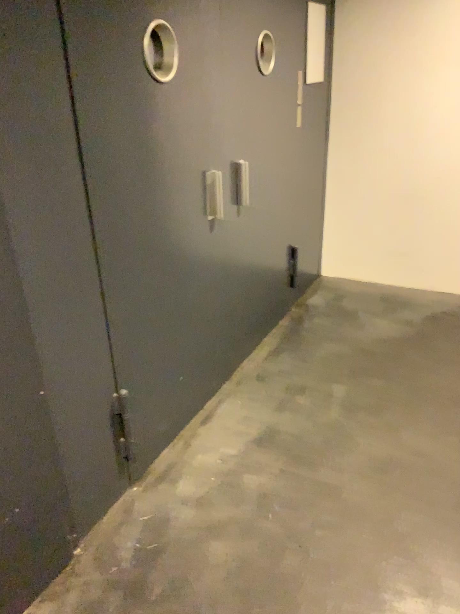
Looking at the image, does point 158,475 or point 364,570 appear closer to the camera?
point 364,570

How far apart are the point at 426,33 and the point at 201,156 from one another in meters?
1.88

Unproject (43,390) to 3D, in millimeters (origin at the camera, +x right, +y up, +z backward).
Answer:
(-553, -269, -1522)

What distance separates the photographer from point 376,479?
2.01 meters

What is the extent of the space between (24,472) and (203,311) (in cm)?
113

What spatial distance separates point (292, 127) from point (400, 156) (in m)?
0.85

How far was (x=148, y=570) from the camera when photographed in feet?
5.52

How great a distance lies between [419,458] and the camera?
6.90 ft

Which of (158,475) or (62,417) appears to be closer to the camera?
(62,417)

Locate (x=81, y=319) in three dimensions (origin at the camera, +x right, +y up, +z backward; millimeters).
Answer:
(-474, -60, -1645)

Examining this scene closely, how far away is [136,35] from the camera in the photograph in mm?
1633

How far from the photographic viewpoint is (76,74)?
143cm

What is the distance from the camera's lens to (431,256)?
11.6ft

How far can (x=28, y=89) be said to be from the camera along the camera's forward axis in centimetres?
130

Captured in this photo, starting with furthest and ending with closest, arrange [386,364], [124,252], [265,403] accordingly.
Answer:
[386,364]
[265,403]
[124,252]

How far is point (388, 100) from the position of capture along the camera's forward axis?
3.29m

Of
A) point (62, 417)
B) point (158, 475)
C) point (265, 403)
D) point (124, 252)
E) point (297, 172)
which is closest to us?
point (62, 417)

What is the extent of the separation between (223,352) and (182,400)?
1.36ft

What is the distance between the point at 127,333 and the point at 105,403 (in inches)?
10.2

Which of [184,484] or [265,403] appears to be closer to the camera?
[184,484]

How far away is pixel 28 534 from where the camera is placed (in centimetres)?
155

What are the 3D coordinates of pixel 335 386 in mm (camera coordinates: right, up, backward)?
(543, -438, -2611)

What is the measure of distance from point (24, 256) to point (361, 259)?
2.88 m
